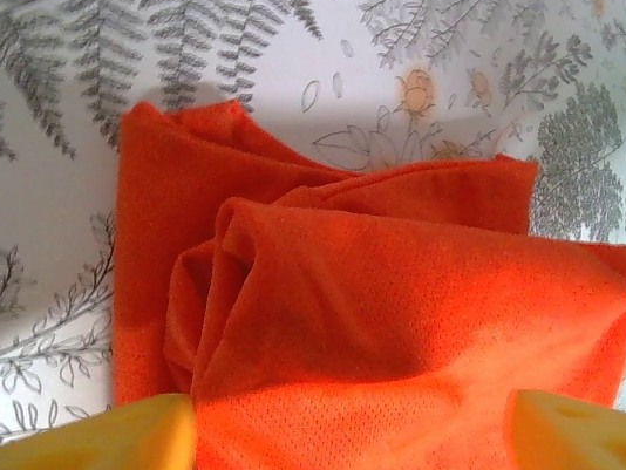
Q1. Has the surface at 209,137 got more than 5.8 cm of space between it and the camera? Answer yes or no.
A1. yes

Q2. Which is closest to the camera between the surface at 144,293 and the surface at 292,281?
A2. the surface at 292,281

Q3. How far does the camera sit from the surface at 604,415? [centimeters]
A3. 7.3 cm

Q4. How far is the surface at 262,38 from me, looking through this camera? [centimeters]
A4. 15.3 cm

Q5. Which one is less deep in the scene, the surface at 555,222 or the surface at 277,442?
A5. the surface at 277,442

